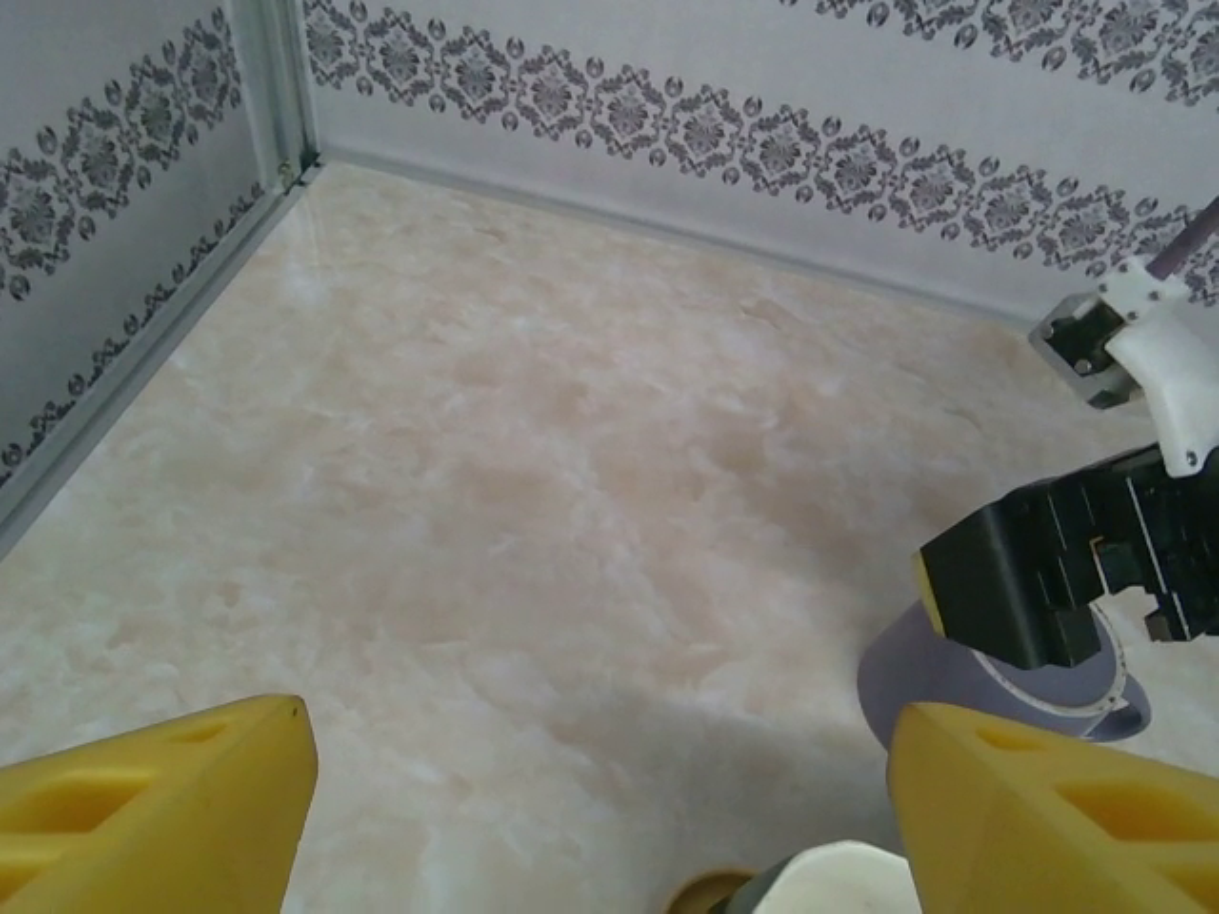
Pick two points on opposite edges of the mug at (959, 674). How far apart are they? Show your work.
Real size ≈ 11.7 cm
Edge pixels: (857, 678), (1125, 669)
Size in pixels = √((1125 − 857)² + (678 − 669)²) = 268 px
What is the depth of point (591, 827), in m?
0.323
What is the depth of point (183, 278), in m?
0.546
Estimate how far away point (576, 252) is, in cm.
56.7
